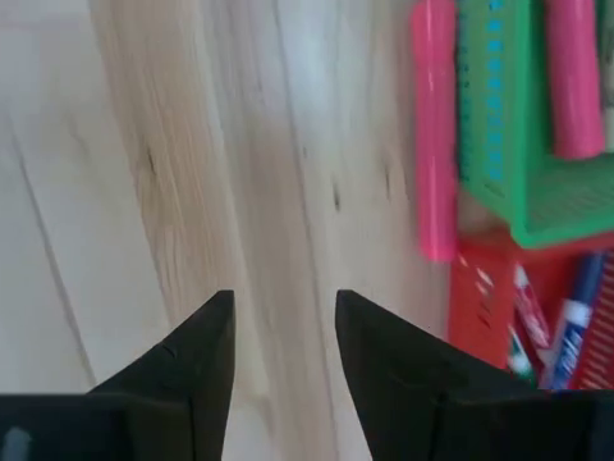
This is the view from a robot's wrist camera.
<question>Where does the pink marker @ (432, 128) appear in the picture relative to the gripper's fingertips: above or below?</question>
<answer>above</answer>
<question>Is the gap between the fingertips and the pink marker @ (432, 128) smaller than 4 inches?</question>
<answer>no</answer>
